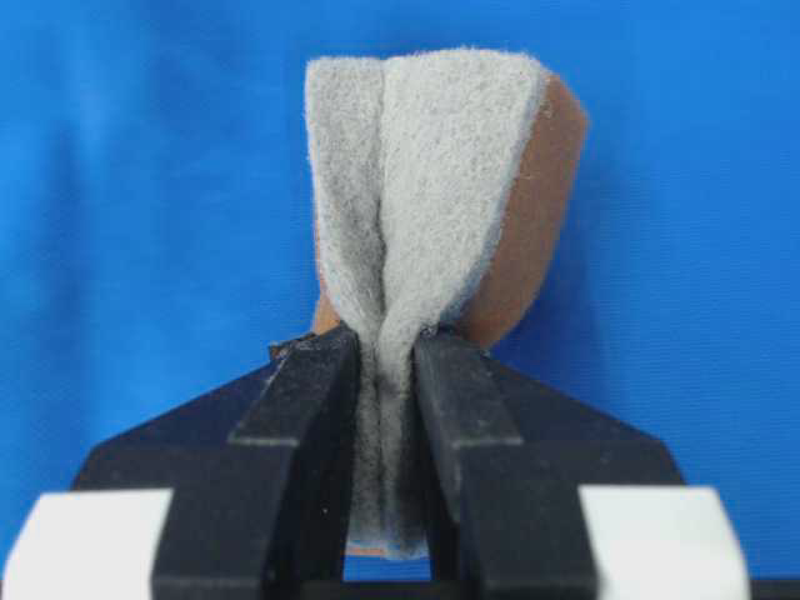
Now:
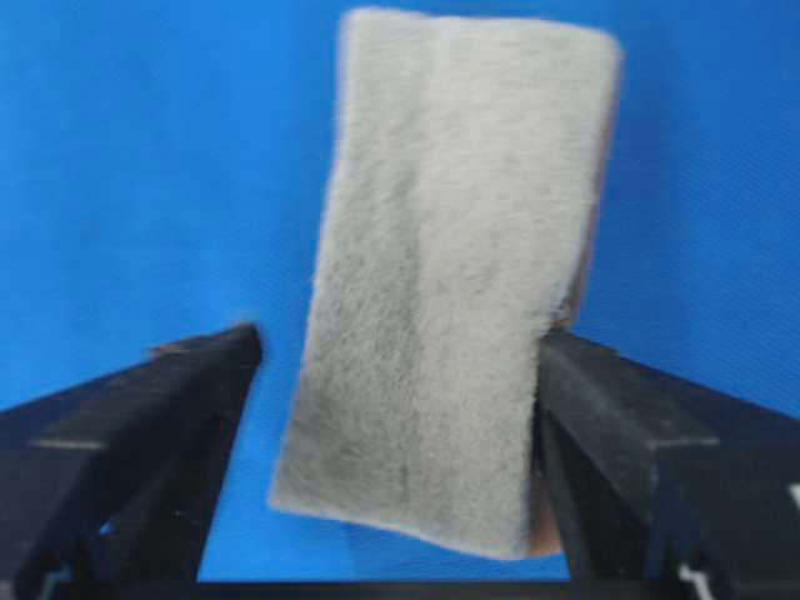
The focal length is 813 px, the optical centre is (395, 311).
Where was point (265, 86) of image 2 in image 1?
[605, 160]
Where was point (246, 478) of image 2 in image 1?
hidden
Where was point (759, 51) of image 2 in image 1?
out of view
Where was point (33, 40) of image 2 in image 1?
hidden
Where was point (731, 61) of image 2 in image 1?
out of view
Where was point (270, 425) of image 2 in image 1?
hidden
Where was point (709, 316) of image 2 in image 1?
out of view
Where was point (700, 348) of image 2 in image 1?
out of view
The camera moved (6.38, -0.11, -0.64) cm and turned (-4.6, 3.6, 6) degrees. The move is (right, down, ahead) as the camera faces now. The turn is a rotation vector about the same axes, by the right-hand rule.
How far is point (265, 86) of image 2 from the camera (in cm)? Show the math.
In image 1: (605, 160)
Lens distortion: small
With the camera's turn undone = (605, 160) rotated by (4.6, -3.6, -6) degrees = (535, 75)
Disparity in x = 535 - 265 = 270 px
Pixels from centre = 535 - 395 = 140 px
Depth = (focal length * move right - pixels from centre * move ahead) / disparity = (813 * 6.38 - 140 * (-0.64)) / 270 = (5186.94 - (-89.6)) / 270 = 5276.54 / 270 = 19.5 cm
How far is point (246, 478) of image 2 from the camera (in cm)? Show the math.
In image 1: hidden, so can't triangulate
Depth by eye ≈ 18.6 cm
